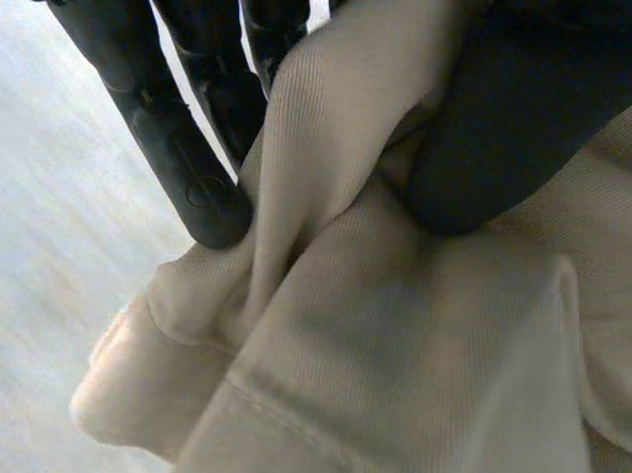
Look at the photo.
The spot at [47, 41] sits 0.516 m from the camera.
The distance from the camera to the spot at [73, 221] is 0.486 m.
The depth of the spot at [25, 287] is 0.465 m.
